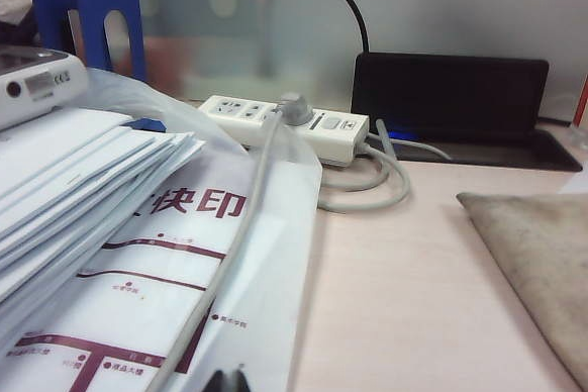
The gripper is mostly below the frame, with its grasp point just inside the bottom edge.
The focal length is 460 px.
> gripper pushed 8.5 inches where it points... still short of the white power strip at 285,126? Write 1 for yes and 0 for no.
1
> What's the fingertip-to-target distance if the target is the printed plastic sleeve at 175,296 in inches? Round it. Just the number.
7
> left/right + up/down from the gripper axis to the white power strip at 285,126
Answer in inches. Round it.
right: 1; down: 3
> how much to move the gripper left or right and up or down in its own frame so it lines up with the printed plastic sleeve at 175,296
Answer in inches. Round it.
left: 2; down: 4
